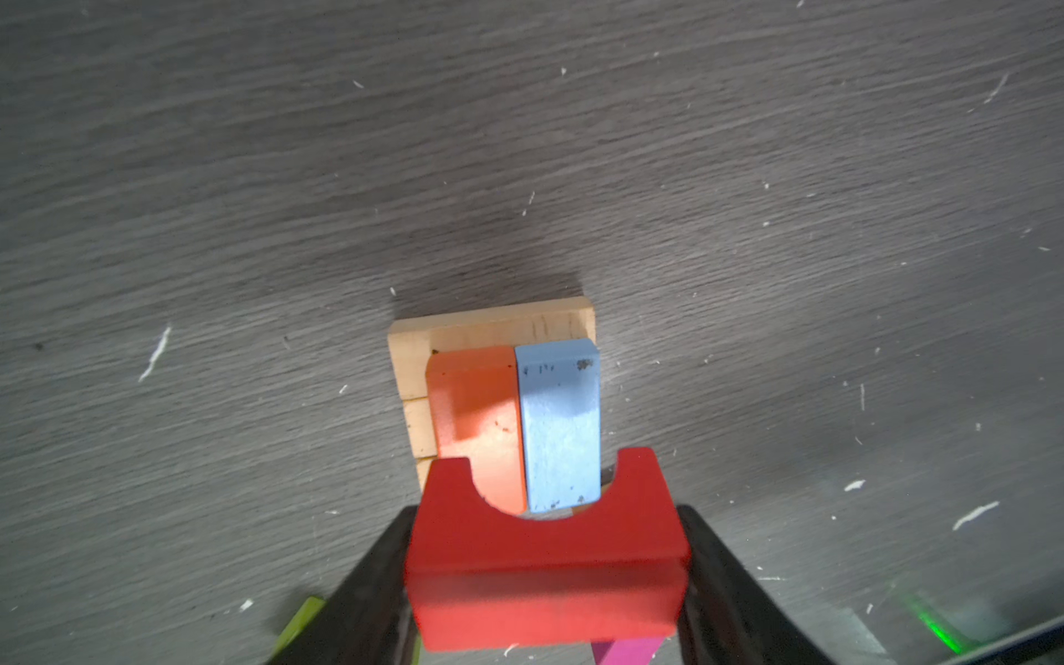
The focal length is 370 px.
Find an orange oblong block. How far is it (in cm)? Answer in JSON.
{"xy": [474, 398], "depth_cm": 12.5}
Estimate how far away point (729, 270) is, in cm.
16.0
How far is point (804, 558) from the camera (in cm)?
22.7
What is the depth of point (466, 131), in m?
0.127
